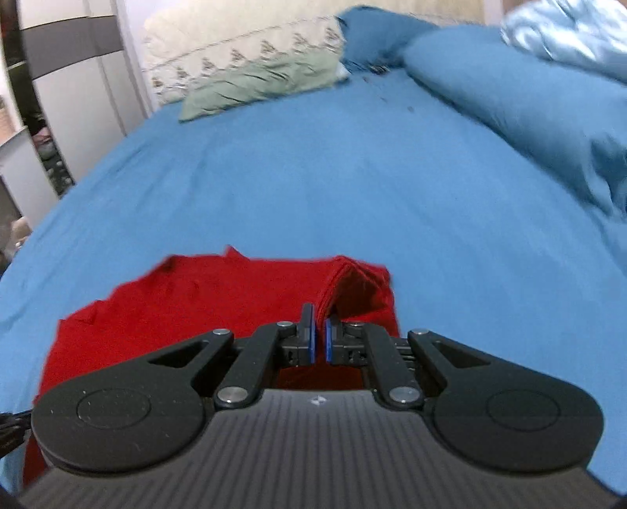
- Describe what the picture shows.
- A black two-fingered gripper is pinching a piece of red cloth lying on a bed with blue bedding and some pillows at the far end.
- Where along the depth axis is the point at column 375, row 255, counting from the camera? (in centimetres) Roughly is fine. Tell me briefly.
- The depth is 34 centimeters.
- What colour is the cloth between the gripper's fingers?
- The cloth between the gripper's fingers is red.
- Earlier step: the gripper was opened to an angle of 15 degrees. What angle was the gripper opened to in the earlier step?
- The gripper was opened to 15 degrees.
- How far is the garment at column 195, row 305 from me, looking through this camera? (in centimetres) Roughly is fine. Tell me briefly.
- Approximately 31 centimeters.
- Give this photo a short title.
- Gripper pinching red cloth on a bed
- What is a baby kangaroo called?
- A joey
